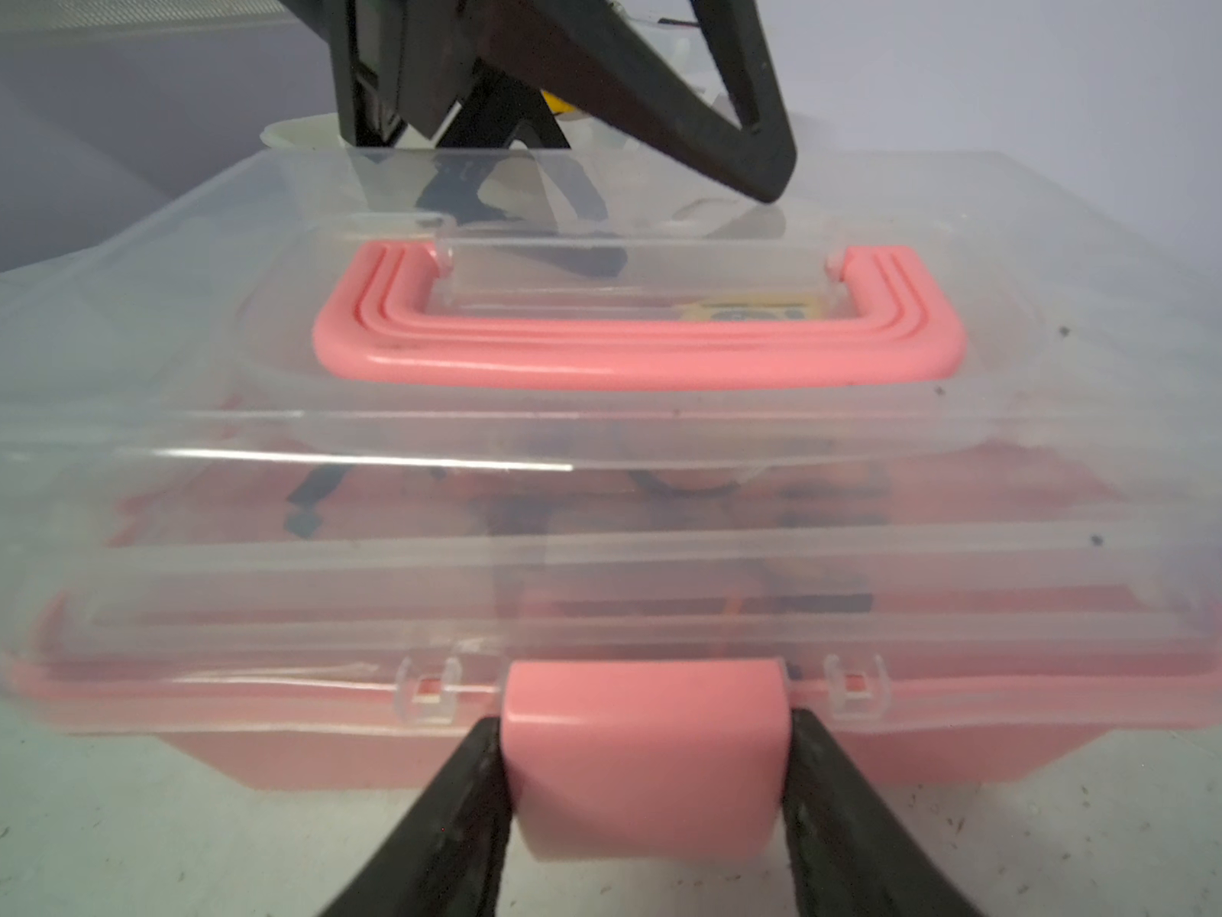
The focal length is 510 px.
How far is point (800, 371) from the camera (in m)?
0.09
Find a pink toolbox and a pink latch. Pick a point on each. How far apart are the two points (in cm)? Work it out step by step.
Pink toolbox: at (524, 393), depth ≈ 9.4 cm
Pink latch: at (641, 750), depth ≈ 7.9 cm
Offset across the image ≈ 5.7 cm
Depth offset = 9.4 - 7.9 = 1.5 cm
Straight-line distance = √(offset across the image² + depth offset²) = √(5.7² + 1.5²) = 5.9 cm
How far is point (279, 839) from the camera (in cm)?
14.4
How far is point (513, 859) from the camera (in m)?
0.14
